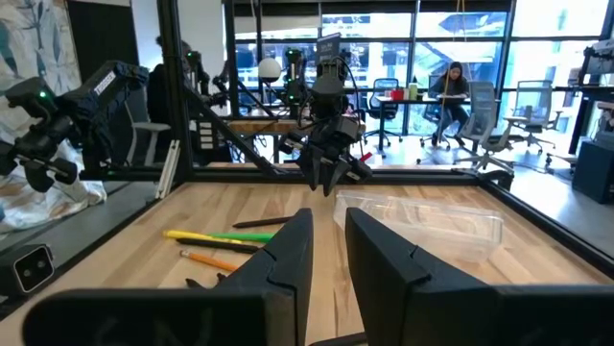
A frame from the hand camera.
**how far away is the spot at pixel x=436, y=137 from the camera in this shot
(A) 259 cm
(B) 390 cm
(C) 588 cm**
B

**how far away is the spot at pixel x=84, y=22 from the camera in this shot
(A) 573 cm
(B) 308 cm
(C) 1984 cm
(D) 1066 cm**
B

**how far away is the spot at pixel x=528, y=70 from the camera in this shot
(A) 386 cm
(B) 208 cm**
A

